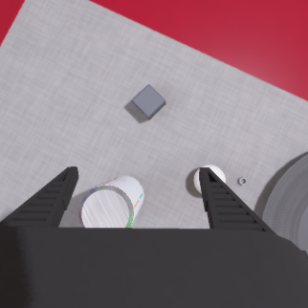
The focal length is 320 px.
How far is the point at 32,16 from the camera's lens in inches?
17.55

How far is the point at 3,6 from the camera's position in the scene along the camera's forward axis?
52.97 inches

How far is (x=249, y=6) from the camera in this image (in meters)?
1.298

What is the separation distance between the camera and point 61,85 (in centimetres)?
44.5

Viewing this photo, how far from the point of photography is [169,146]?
17.27 inches

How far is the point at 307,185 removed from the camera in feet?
1.382

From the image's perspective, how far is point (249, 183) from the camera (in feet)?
1.425

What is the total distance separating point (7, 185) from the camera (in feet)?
1.473

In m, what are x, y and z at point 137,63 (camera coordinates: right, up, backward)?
(-0.023, 0.128, -0.440)

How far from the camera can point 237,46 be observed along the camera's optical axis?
1.302 m
